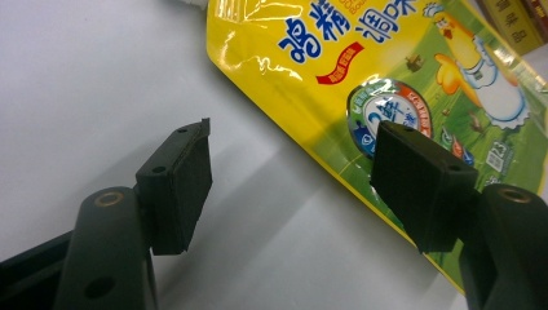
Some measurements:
[request] Could you estimate how far the point at x=350, y=255 is from the camera? [metres] Leave out the unit.
[reply] 0.126
[request] At what distance from the camera does the point at x=412, y=66 appear? [metres] Leave out the unit.
[reply] 0.134
[request] Find the distance between the point at x=406, y=52 and the camera. [metres] Leave out the unit.
[reply] 0.137
[request] Give the depth of the point at x=186, y=162 relative to the camera. [metres] Leave out the unit.
[reply] 0.078
